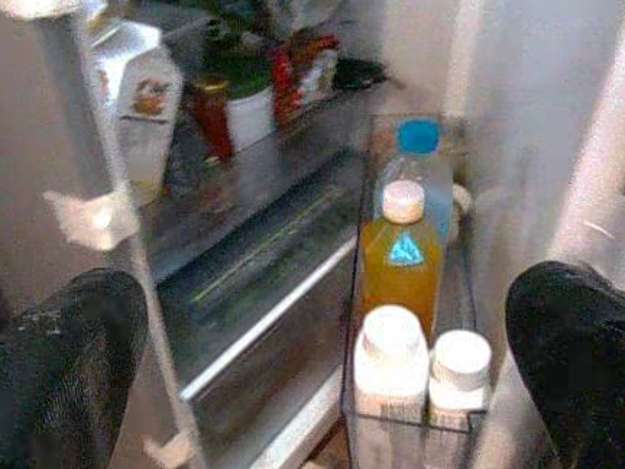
Query: Distance of the blue-capped bottle located at (418,164) from the lens in centimeters? Round it.
Result: 47 centimeters
Query: How far away does the orange bottle located at (402,251) sit from the point where this was shot in centimeters? Round it.
Result: 43 centimeters
Query: Is the spot at pixel (184,159) further back in the scene than the spot at pixel (408,201)?
Result: yes
Query: Where along the depth axis is the spot at pixel (279,112), counting from the camera in centimeters? Round it.
Result: 75 centimeters
Query: What's the depth to the spot at pixel (415,379) in centimeters? Round it.
Result: 41 centimeters
Query: The spot at pixel (353,19) farther than the spot at pixel (233,303) by in centimeters? Round it.
Result: 14 centimeters
